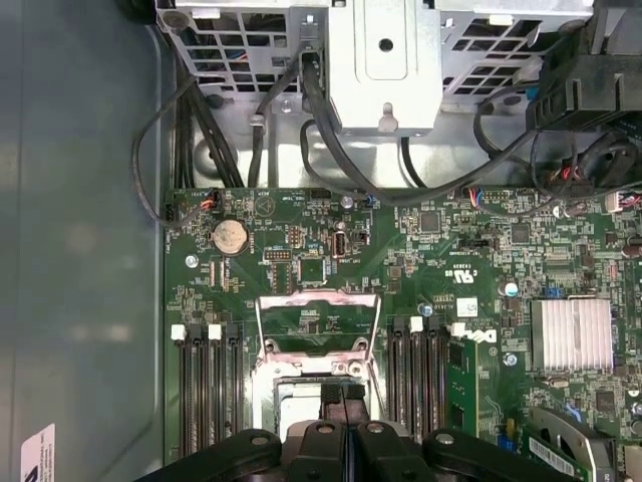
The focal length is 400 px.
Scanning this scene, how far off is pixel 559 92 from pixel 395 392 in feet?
0.595

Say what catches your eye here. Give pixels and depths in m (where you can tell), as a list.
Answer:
- green motherboard (420, 252): 0.247 m
- cpu cover (322, 300)

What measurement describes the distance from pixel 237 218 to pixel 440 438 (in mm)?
173

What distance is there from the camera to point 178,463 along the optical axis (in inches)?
3.71

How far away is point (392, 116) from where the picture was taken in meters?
0.167

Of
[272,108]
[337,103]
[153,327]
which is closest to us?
[337,103]

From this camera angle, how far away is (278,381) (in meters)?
0.234

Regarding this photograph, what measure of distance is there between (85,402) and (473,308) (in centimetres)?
21.1

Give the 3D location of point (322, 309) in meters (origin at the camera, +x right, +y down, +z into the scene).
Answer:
(0.002, 0.039, 0.241)

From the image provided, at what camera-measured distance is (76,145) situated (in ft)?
0.502

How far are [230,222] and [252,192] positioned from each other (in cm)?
2.4

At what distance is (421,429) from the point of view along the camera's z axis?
0.239 metres

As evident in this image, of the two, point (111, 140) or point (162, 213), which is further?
point (162, 213)

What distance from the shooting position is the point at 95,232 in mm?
167

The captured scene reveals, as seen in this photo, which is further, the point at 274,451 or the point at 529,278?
the point at 529,278

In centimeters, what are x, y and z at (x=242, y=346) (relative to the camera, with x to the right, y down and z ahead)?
(-4.6, 6.1, 23.8)

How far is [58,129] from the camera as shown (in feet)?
0.465

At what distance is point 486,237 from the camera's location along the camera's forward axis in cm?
24.9
